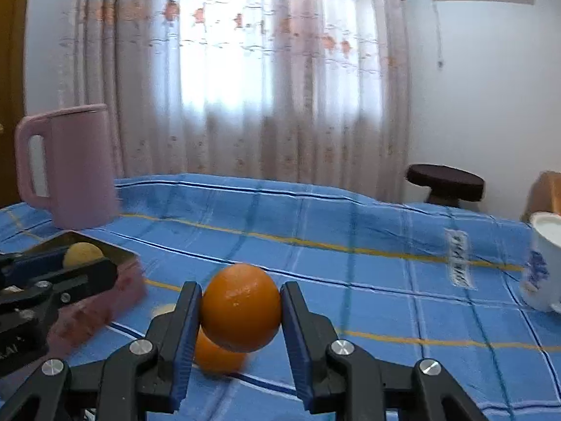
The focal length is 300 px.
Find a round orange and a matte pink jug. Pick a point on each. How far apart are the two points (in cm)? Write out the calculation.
Round orange: at (241, 300), depth ≈ 10.5 cm
Matte pink jug: at (82, 199), depth ≈ 46.7 cm
Gap in the image plane ≈ 27.6 cm
Depth gap = 46.7 - 10.5 = 36.2 cm
Total distance = √(gap in the image plane² + depth gap²) = √(27.6² + 36.2²) = 45.5 cm
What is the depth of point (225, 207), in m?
0.478
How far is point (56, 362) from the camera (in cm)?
6.5
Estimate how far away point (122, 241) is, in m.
0.423
